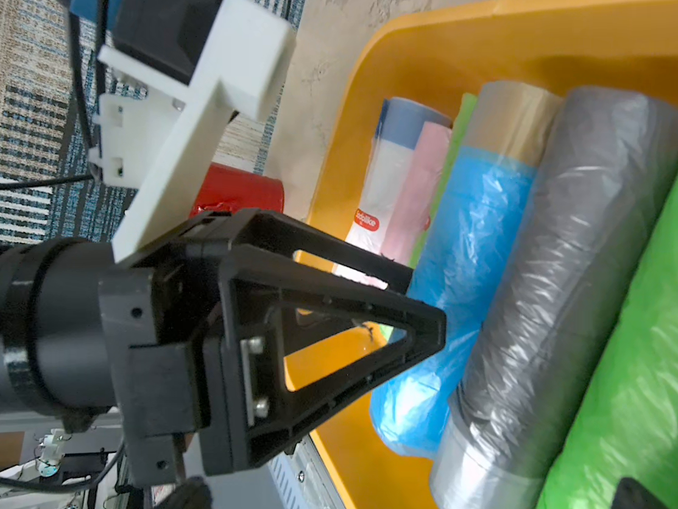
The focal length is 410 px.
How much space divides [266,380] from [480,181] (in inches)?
4.18

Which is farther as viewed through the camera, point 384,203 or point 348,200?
point 348,200

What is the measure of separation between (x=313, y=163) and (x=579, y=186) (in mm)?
424

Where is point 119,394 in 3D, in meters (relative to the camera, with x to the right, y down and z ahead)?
(-0.059, 0.036, 0.124)

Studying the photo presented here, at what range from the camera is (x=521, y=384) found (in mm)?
128

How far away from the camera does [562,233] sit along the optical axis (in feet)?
0.40

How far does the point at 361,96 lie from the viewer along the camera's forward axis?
30.6 cm

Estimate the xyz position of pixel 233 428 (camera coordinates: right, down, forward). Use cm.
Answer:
(-3.1, 4.9, 13.0)

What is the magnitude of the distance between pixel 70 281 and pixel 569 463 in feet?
0.55

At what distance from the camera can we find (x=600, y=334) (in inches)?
4.64

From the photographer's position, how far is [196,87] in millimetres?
135

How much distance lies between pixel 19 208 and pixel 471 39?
67.8 centimetres

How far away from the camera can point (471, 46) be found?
8.82 inches

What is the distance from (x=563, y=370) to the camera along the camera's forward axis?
122mm

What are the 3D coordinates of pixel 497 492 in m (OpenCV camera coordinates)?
(0.055, 0.076, 0.132)

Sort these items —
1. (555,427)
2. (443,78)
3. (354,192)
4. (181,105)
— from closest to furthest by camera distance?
(555,427) → (181,105) → (443,78) → (354,192)

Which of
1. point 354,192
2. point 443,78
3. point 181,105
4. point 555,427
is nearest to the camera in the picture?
point 555,427

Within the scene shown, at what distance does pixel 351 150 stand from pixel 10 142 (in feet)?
1.79

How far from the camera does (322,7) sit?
574mm

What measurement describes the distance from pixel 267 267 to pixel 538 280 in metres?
0.09

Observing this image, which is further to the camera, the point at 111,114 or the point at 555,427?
the point at 111,114

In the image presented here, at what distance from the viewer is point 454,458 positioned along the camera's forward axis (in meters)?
0.15

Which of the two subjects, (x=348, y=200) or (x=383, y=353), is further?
(x=348, y=200)
